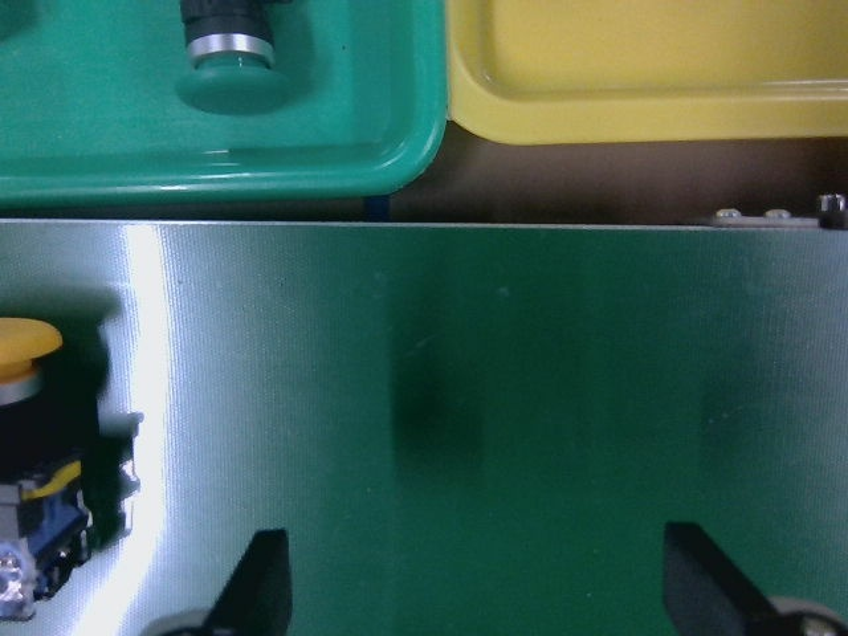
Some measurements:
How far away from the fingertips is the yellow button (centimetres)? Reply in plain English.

The separation between the fingertips and the yellow button measures 13.5 cm.

